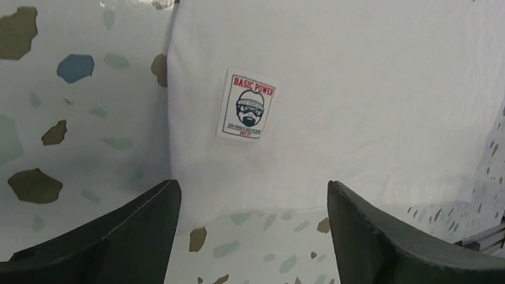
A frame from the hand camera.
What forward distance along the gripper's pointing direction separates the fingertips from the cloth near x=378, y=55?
About 0.154 meters.
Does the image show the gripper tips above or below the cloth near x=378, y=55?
Below.
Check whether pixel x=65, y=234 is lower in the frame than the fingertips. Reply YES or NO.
YES.
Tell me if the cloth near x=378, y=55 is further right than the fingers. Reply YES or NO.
YES.
